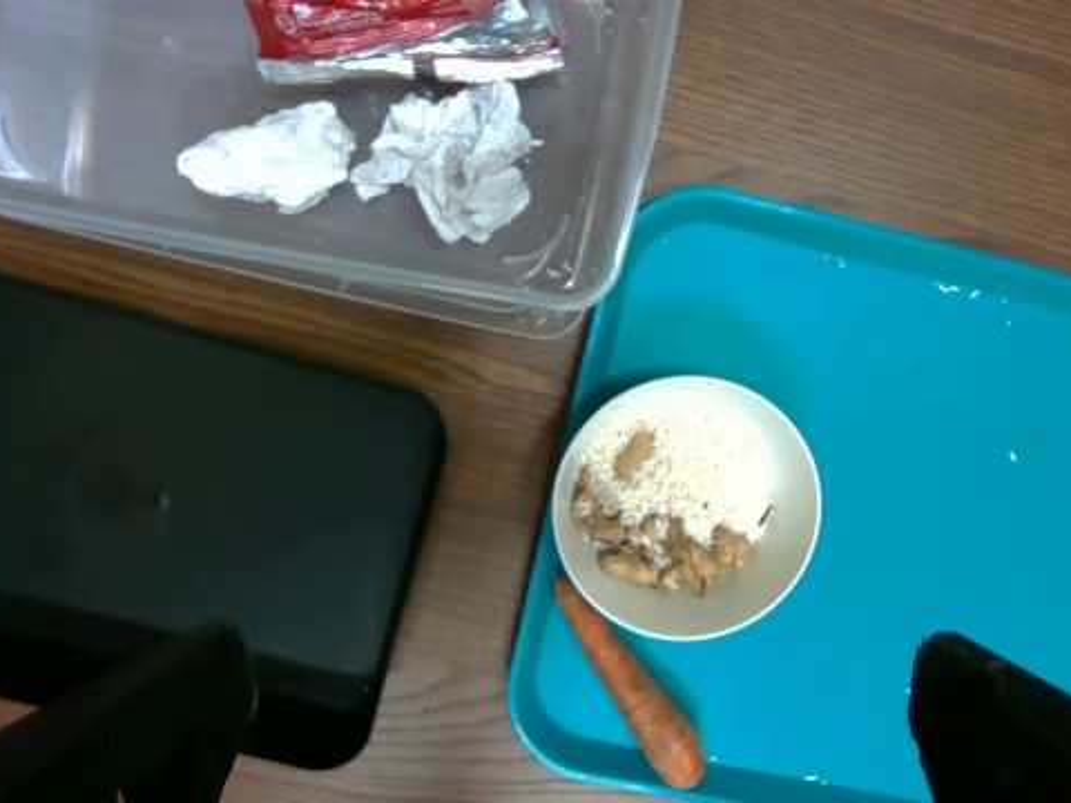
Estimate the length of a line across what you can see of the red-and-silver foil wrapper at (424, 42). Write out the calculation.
Actual span ≈ 12.3 cm
Edge pixels: (262, 42), (561, 42)
Apparent span = 561 - 262 = 299 px
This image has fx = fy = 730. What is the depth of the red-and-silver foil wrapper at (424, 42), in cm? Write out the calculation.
Depth = focal length * actual span / apparent span = 730 * 12.3 / 299 = 30.0 cm
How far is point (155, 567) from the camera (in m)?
0.36
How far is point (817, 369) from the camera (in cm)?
36.4
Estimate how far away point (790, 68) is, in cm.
35.0
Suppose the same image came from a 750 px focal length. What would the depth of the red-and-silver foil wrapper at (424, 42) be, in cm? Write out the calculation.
Depth = focal length * actual span / apparent span = 750 * 12.3 / 299 = 30.9 cm
